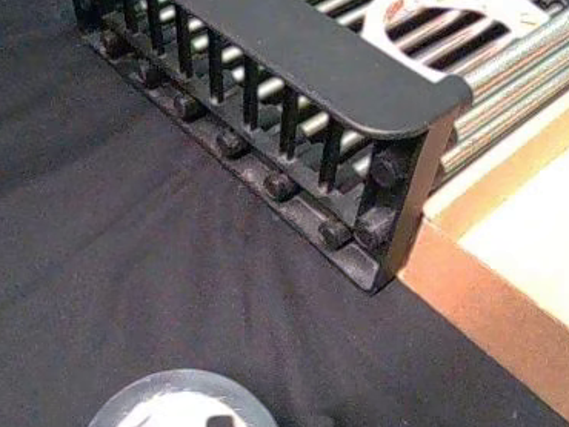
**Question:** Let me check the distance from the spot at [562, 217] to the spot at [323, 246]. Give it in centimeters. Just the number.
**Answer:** 10.2

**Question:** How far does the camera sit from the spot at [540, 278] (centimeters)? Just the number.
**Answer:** 23.6

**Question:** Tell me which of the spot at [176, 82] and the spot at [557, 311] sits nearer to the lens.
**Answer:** spot at [557, 311]

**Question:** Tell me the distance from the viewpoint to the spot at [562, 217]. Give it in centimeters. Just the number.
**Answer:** 25.7

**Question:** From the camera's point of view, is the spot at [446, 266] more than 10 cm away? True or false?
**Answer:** true

